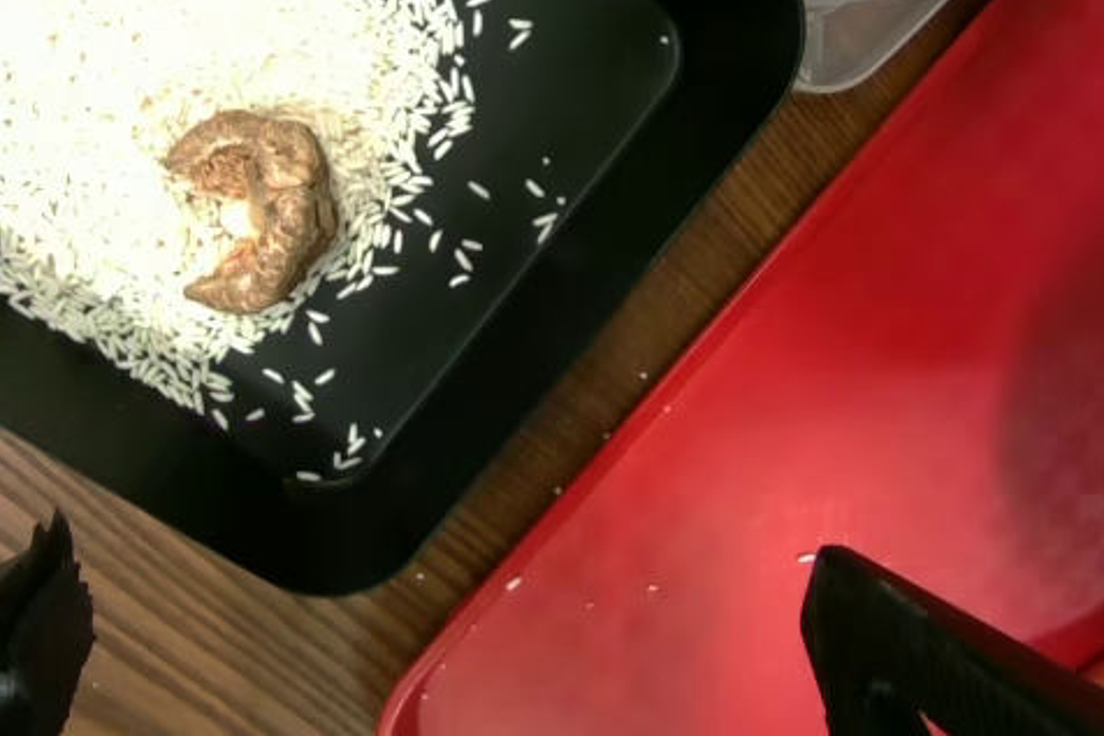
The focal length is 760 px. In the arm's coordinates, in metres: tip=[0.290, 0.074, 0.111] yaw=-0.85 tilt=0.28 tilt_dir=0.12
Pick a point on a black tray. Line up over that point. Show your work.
Black tray: at (448, 356)
Spot straight below the gripper: (373, 345)
Offset right in the image: about 0.022 m
Offset up in the image: about -0.004 m
Image right, in the arm's axes = (cos(yaw), sin(yaw)) = (cos(-0.85), sin(-0.85)) = (0.660, -0.751)
Image up, in the arm's axes = (-sin(yaw), cos(yaw)) = (0.751, 0.660)
Move = offset right * image right + offset up * image up = 0.022 * (0.660, -0.751) + (-0.004) * (0.751, 0.660) = (0.012, -0.019) m
Goal = tip + move = (0.290, 0.074) + (0.012, -0.019) = (0.302, 0.055) m
Distance to move = sqrt(0.012^2 + (-0.019)^2) = 0.022 m
Already lined up (within 0.02 m)? 0.022 >= 0.02, so no
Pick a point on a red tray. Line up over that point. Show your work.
Red tray: at (917, 409)
Spot straight below the gripper: (373, 345)
Offset right in the image: about 0.181 m
Offset up in the image: about -0.027 m
Image right, in the arm's axes = (cos(yaw), sin(yaw)) = (cos(-0.85), sin(-0.85)) = (0.660, -0.751)
Image up, in the arm's axes = (-sin(yaw), cos(yaw)) = (0.751, 0.660)
Move = offset right * image right + offset up * image up = 0.181 * (0.660, -0.751) + (-0.027) * (0.751, 0.660) = (0.099, -0.154) m
Goal = tip + move = (0.290, 0.074) + (0.099, -0.154) = (0.389, -0.080) m
Distance to move = sqrt(0.099^2 + (-0.154)^2) = 0.183 m
Already lined up (within 0.02 m)? 0.183 >= 0.02, so no
